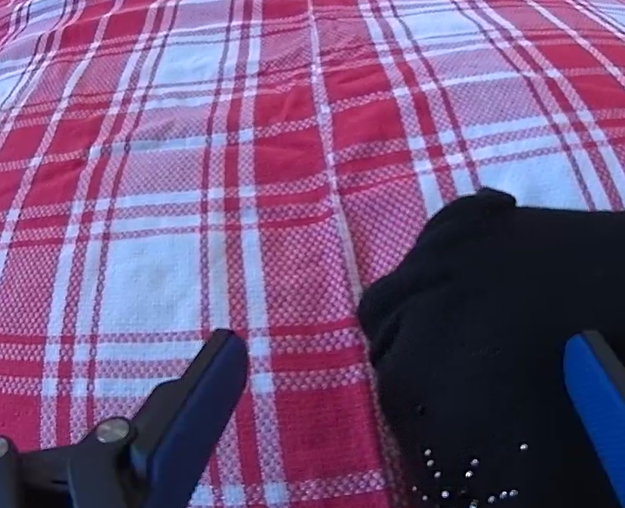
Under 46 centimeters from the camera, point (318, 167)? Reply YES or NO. YES.
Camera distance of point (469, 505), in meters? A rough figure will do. ~0.10 meters.
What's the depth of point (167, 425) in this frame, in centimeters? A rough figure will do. ~8 centimeters.
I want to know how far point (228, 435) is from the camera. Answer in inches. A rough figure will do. ~6 inches.
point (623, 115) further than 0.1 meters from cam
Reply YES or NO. YES.
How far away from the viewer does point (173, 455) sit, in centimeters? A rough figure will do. ~8 centimeters.
